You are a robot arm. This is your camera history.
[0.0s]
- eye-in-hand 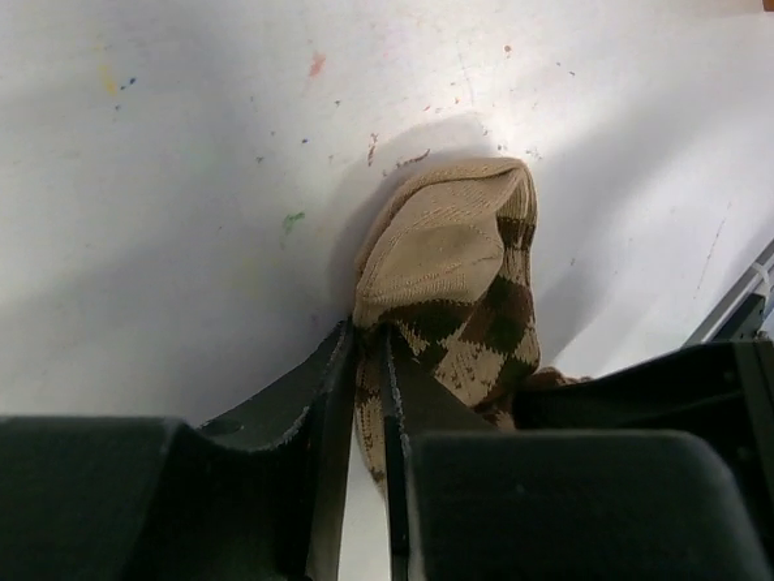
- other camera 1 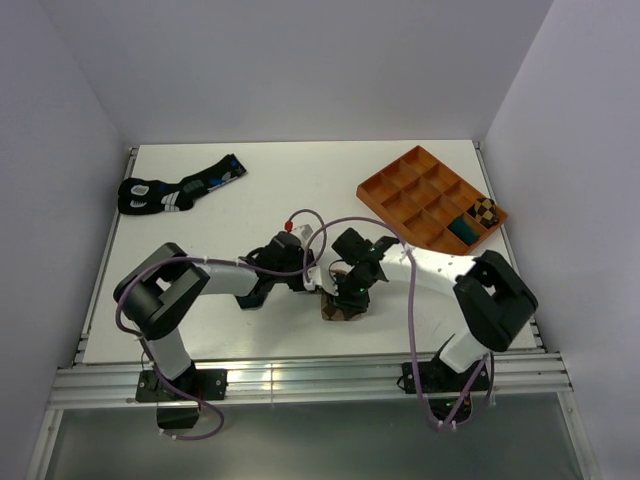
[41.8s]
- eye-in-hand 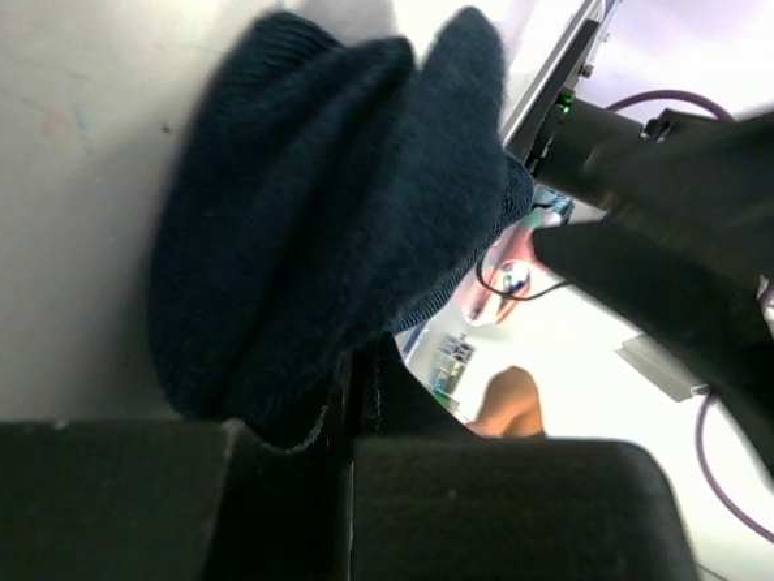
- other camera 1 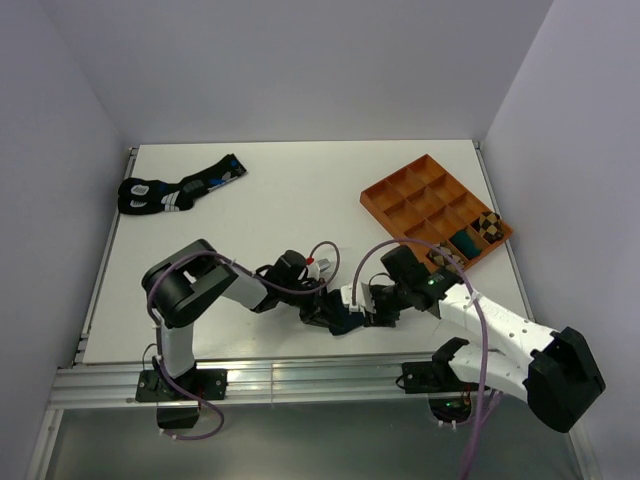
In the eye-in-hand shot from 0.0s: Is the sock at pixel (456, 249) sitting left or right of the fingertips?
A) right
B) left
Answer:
A)
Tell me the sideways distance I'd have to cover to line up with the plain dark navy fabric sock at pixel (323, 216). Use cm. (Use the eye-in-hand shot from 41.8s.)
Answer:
left by 0.4 centimeters
